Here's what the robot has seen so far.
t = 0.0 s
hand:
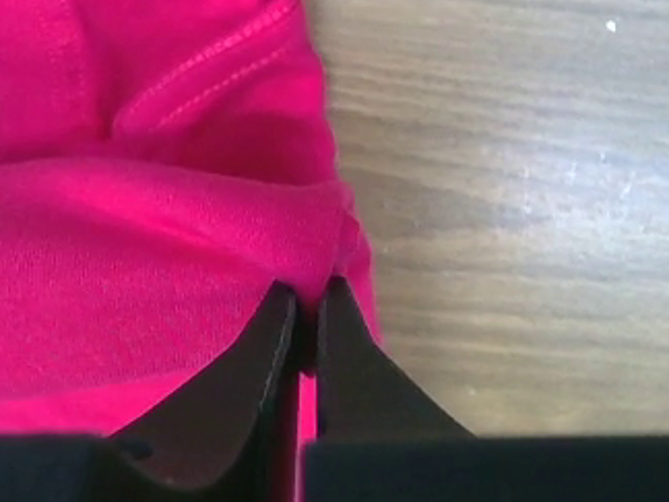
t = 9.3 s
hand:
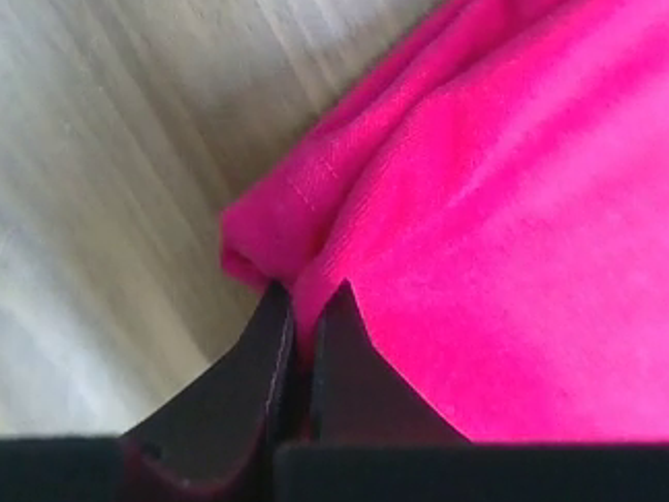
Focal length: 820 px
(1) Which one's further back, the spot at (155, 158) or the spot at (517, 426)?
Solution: The spot at (517, 426)
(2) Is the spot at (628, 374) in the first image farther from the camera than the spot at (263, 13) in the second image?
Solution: Yes
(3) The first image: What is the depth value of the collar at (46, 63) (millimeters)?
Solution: 203 mm
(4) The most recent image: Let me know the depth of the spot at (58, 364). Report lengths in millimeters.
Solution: 174 mm
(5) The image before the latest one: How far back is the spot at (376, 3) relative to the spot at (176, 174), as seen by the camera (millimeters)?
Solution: 47 mm
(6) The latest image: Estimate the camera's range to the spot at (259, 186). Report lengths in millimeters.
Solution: 162 mm
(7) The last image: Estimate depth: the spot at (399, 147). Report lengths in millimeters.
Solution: 155 mm
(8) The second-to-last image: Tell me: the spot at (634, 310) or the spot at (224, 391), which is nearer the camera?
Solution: The spot at (224, 391)
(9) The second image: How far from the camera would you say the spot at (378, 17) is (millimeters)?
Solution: 161 mm
